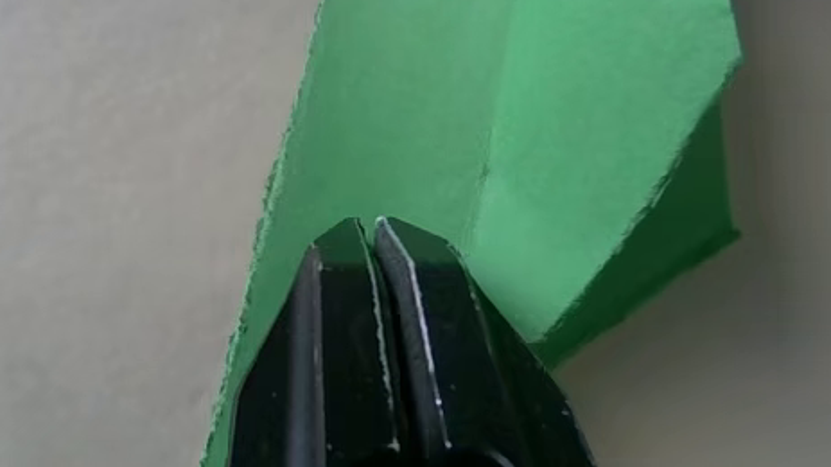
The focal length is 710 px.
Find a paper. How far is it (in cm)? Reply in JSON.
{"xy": [523, 47], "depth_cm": 11.5}
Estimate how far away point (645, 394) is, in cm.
9.7
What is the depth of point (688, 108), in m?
0.078
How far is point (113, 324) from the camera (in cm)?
10.1
